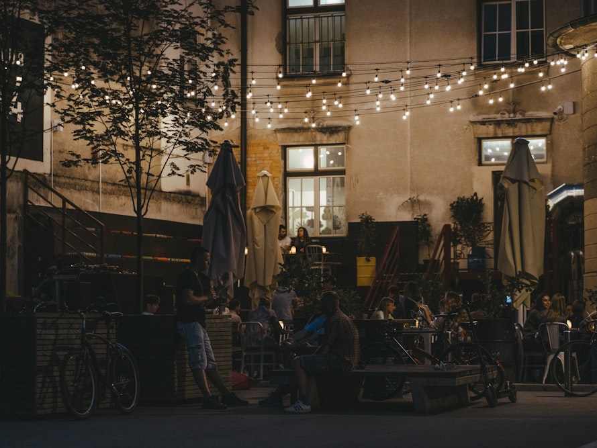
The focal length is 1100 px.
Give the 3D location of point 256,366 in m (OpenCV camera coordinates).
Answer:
(-0.62, 2.12, 16.42)

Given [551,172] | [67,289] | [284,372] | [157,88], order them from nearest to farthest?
[284,372] → [157,88] → [67,289] → [551,172]

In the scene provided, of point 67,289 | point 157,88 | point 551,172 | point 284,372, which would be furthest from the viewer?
point 551,172

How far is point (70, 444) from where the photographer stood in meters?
7.64

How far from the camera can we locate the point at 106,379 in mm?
9900

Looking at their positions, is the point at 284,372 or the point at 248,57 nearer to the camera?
the point at 284,372

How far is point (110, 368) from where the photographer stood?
9.99 m

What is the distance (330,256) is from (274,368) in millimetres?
7346

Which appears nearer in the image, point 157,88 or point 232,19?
point 157,88

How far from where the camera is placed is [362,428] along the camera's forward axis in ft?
28.4

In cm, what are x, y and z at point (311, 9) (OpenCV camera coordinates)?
(29, -472, 2414)

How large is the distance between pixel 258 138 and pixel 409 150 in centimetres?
338

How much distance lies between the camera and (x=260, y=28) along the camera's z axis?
24.3 metres

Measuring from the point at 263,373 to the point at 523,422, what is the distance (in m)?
6.73

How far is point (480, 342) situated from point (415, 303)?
2.81 metres

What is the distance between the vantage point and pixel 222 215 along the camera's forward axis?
14804 mm

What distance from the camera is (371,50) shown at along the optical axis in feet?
76.8

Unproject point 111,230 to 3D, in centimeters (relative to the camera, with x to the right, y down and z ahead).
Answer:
(-351, 11, 2068)

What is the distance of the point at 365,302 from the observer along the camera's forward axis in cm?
2139

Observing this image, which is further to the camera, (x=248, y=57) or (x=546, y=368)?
(x=248, y=57)

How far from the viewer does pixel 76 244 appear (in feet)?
63.1

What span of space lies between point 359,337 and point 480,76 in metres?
12.2

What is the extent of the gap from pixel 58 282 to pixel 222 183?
10.8 feet
